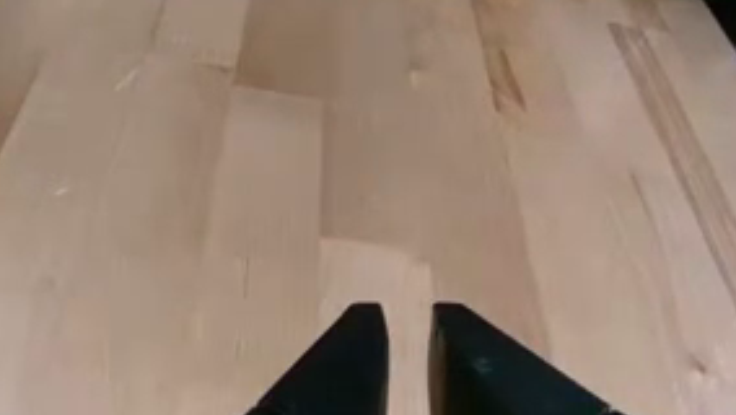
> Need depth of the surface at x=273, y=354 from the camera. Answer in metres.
0.308 metres
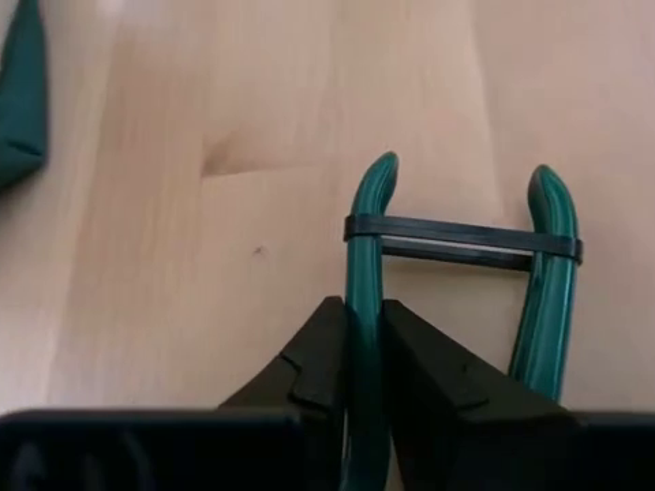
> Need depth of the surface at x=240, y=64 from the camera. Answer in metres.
0.161 metres
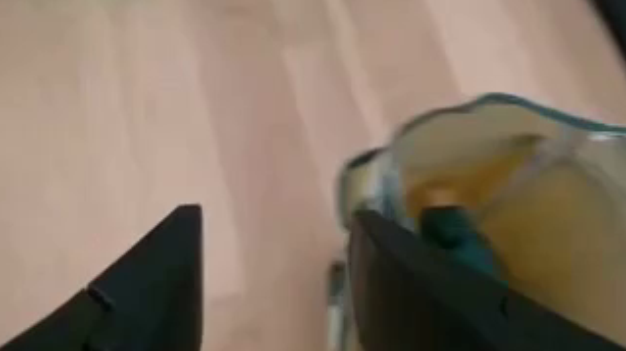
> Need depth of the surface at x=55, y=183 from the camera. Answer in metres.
0.325 metres
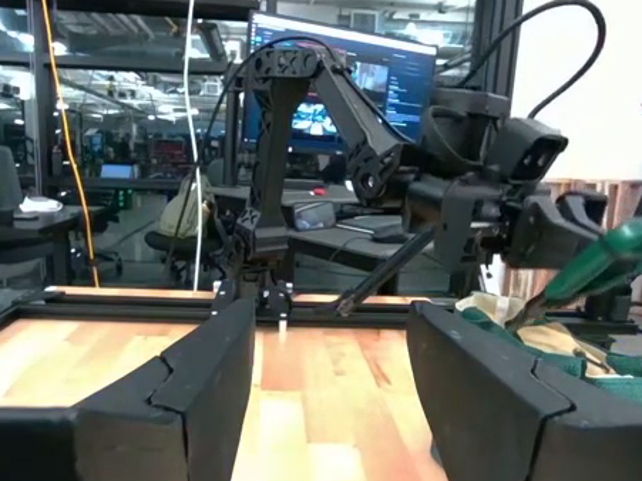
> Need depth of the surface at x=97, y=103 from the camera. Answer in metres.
3.408 metres
